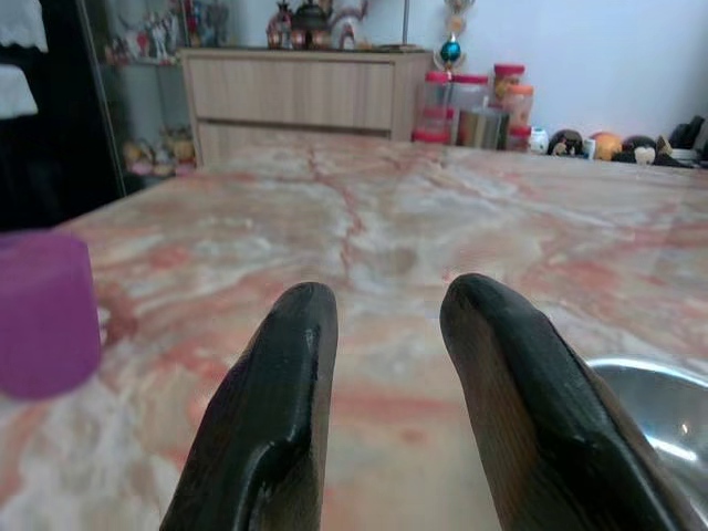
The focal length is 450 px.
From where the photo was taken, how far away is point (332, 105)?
1.094 meters

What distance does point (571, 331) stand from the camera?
13.45 inches

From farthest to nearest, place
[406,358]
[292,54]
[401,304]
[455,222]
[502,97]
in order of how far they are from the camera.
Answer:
[502,97]
[292,54]
[455,222]
[401,304]
[406,358]

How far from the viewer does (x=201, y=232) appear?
19.26 inches

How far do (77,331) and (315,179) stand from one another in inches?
18.34

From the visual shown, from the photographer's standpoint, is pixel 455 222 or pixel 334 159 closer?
pixel 455 222

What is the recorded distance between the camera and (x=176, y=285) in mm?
385

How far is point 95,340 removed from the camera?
0.278 metres

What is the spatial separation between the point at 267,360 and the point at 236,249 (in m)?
0.402

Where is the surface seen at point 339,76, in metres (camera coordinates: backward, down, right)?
(-1.057, -0.444, -0.045)

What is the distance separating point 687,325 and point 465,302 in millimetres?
353

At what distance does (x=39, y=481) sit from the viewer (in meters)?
0.217

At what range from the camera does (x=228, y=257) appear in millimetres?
437

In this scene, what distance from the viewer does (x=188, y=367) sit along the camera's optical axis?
292 millimetres

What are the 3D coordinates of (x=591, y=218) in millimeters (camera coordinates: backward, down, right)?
(-569, -60, 296)

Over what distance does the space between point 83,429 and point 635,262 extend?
1.614 feet

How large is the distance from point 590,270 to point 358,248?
227mm

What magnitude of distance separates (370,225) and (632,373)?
33.0cm

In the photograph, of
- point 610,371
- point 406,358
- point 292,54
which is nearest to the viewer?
point 610,371

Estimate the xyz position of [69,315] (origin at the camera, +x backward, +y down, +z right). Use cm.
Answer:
(-25.0, 2.8, -16.1)

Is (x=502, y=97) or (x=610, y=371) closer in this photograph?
(x=610, y=371)

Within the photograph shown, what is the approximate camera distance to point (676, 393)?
23.2 centimetres

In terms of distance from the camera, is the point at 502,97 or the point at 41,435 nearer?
the point at 41,435
